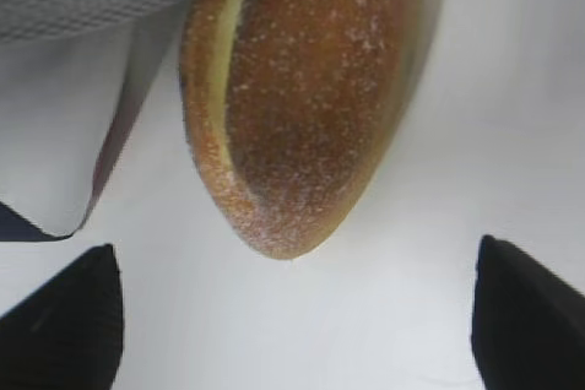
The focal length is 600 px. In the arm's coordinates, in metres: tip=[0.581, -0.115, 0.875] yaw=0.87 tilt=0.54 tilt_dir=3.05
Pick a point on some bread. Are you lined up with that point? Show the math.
Bread: at (307, 81)
Spot straight below the gripper: (378, 231)
Offset right in the image ≈ -0.007 m
Offset up in the image ≈ 0.045 m
Image right, in the arm's axes = (cos(yaw), sin(yaw)) = (cos(0.87), sin(0.87)) = (0.645, 0.764)
Image up, in the arm's axes = (-sin(yaw), cos(yaw)) = (-0.764, 0.645)
Move = offset right × image right + offset up × image up = -0.007 × (0.645, 0.764) + 0.045 × (-0.764, 0.645) = (-0.039, 0.024) m
Goal = tip + move = (0.581, -0.115) + (-0.039, 0.024) = (0.542, -0.091) m
Length of the move = √((-0.039)² + 0.024²) = 0.046 m
Lined up (within 0.02 m)? 0.046 ≥ 0.02, so no
